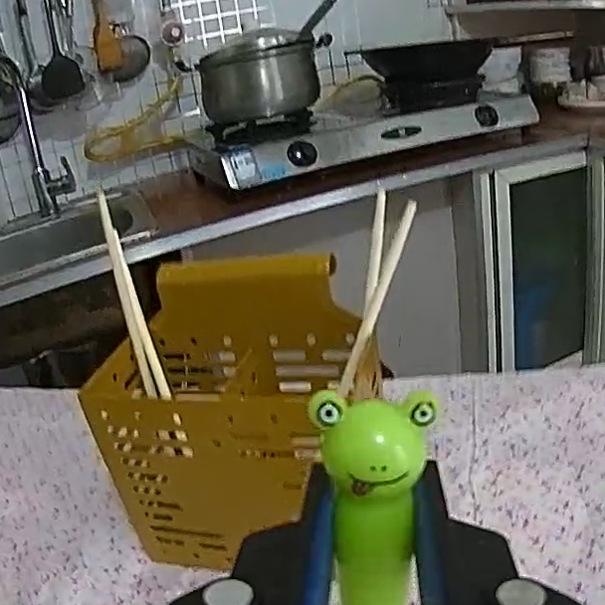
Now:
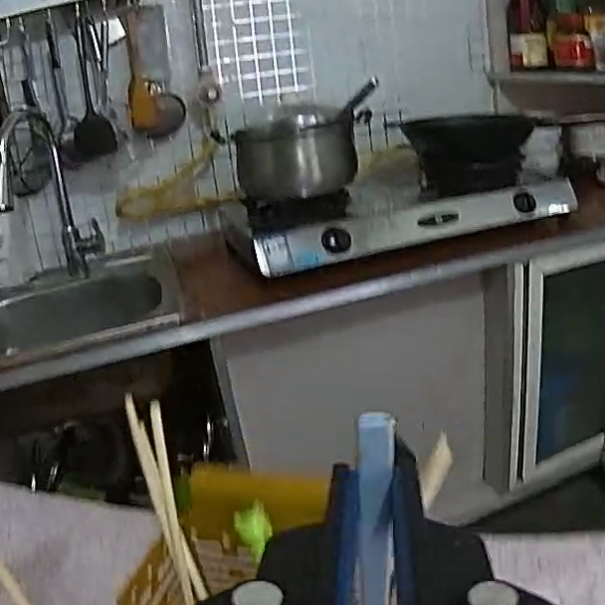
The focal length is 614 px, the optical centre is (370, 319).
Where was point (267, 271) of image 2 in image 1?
[235, 184]
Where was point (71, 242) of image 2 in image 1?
[41, 183]
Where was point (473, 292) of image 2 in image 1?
[440, 205]
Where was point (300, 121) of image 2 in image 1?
[261, 43]
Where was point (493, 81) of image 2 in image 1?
[450, 13]
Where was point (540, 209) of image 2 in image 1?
[503, 122]
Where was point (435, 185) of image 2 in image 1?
[397, 105]
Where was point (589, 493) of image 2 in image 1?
hidden
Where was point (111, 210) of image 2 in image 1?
[80, 153]
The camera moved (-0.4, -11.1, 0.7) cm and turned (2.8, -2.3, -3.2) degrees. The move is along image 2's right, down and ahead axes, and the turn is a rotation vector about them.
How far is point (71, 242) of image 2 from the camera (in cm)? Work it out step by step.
Match in image 1: (41, 183)
Lens distortion: too large to triangulate
Depth by eye ≈ 122.3 cm
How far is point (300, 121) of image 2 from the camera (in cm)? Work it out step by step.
Match in image 1: (261, 43)
Lens distortion: too large to triangulate
Depth by eye ≈ 109.7 cm
